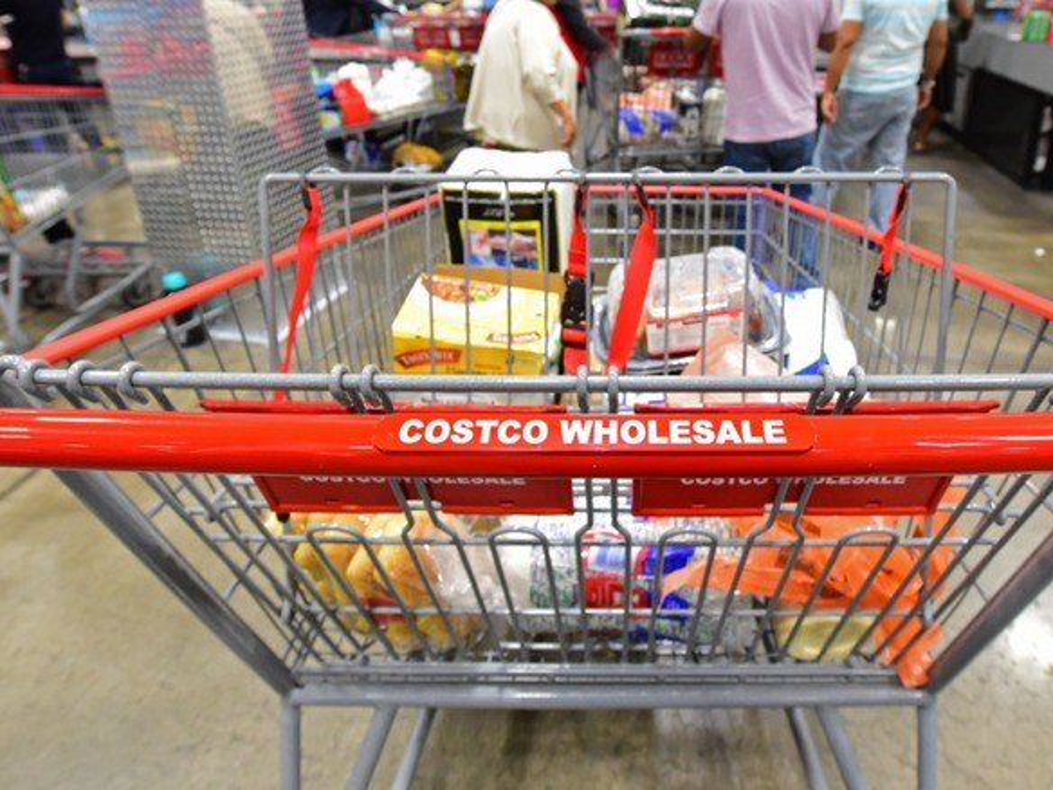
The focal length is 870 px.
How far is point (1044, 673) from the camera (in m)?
1.49
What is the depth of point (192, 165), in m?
2.38
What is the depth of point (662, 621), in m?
1.04
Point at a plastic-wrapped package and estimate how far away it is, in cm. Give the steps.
Location: (608, 581)
Opposite edges: (503, 572), (723, 597)
Size in the image = sqrt((723 - 503)^2 + (597 - 572)^2) = 221 px
Physical size: about 25.8 cm
Depth = focal length * physical size / size in the image = 870 * 25.8 / 221 = 101.6 cm
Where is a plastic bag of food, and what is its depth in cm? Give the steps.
Location: (832, 588)
Opposite edges: (673, 574), (936, 624)
Size in the image = sqrt((936 - 673)^2 + (624 - 574)^2) = 268 px
Physical size: about 29.7 cm
Depth = focal length * physical size / size in the image = 870 * 29.7 / 268 = 96.4 cm
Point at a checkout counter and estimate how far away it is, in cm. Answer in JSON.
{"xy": [1026, 98], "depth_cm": 416.3}
